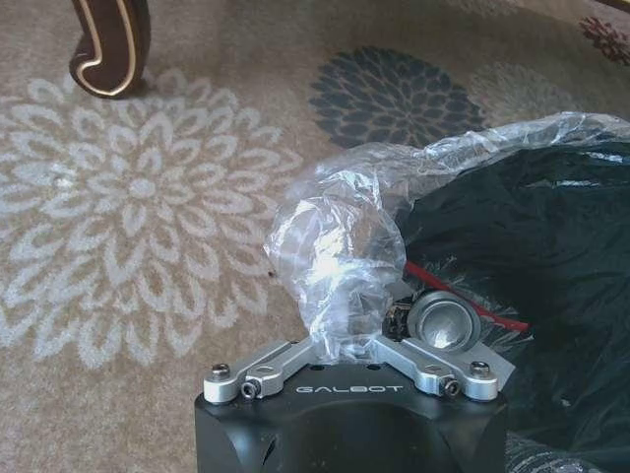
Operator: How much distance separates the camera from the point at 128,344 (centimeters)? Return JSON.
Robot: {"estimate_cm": 41.3}
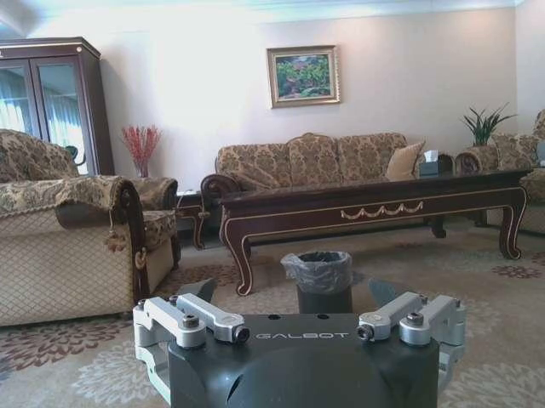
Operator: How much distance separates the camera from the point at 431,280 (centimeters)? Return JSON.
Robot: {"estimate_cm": 168.2}
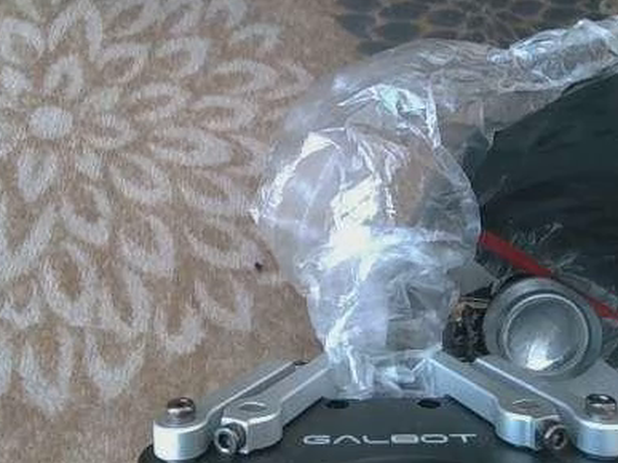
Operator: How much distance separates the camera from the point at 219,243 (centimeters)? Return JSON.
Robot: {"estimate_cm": 49.8}
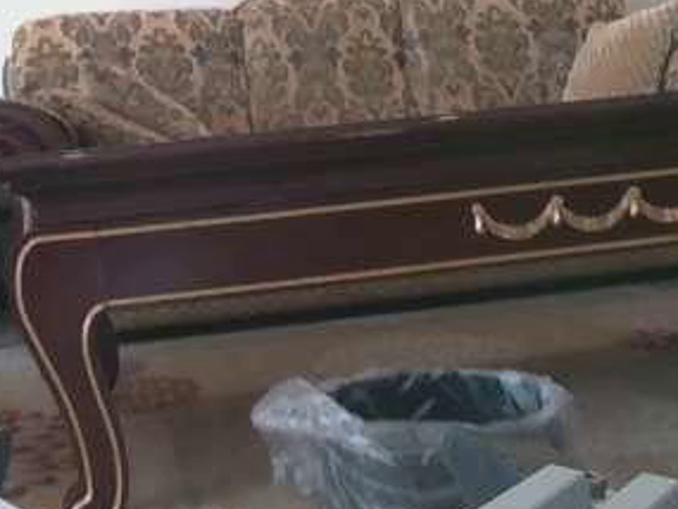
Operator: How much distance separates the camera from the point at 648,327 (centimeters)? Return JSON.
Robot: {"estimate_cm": 221.3}
